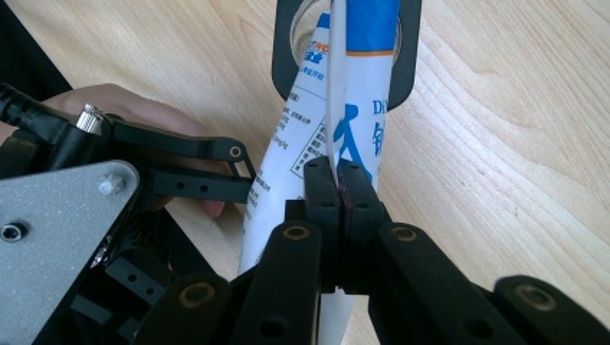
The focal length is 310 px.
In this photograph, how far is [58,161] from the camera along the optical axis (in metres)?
0.092

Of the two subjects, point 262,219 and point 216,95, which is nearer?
point 262,219

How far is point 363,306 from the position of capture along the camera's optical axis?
0.245 metres

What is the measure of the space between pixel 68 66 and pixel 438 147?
297 millimetres

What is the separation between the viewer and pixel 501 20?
231 millimetres

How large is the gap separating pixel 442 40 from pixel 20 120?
0.821 feet

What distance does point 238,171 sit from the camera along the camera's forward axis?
148 millimetres

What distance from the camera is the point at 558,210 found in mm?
235

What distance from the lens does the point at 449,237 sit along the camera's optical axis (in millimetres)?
240

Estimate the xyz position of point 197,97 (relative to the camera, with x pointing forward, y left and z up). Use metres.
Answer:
(0.243, 0.083, 0.060)

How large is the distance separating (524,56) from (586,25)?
48 mm

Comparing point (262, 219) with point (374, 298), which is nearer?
point (374, 298)

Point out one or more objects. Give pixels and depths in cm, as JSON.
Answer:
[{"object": "black-rimmed container", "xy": [288, 49], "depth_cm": 15.9}]

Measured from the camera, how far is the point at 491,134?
235 mm

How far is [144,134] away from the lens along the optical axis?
125 millimetres

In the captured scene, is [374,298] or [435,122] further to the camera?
[435,122]

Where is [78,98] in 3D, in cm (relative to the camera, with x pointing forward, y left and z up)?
(15.6, 11.4, 3.8)

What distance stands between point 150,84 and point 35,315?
7.95 inches
